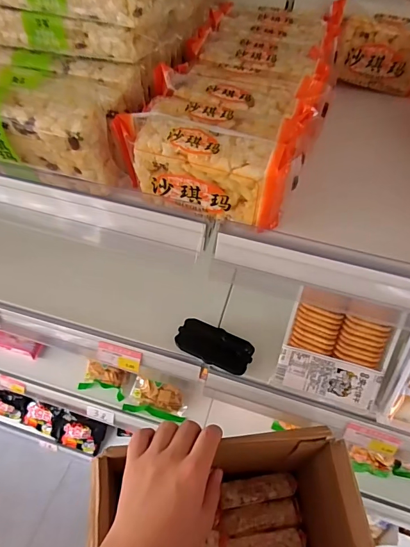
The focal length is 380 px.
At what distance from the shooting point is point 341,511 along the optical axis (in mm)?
430

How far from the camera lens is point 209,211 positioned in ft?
1.019

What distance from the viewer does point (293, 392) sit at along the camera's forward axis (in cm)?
52.9

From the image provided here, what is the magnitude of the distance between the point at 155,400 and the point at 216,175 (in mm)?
734

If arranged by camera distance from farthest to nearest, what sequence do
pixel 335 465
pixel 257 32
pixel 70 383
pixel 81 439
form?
pixel 81 439
pixel 70 383
pixel 335 465
pixel 257 32

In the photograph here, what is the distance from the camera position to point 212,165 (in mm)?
268

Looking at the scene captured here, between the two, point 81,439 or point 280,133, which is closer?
point 280,133

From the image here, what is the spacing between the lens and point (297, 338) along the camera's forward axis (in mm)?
513

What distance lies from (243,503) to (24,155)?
0.521m

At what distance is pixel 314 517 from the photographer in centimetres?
49.9

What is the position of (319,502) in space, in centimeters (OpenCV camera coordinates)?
(14.5, 28.8, 48.4)

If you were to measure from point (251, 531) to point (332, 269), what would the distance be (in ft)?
1.318

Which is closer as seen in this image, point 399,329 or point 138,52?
point 138,52

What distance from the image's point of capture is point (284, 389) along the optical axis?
0.532 m

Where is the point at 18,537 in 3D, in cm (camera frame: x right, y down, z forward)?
(-63.9, 90.2, 131.6)

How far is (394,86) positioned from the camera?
43.7cm

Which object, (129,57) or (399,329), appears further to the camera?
(399,329)

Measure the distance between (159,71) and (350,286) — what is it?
0.243 metres

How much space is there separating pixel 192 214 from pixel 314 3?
316mm

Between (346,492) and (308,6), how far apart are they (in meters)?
0.551

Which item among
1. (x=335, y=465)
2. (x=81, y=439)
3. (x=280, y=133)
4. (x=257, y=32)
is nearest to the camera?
(x=280, y=133)

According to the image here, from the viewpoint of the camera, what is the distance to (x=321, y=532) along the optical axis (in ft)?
1.572

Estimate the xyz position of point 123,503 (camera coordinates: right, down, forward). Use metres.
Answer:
(-0.081, 0.229, 0.383)
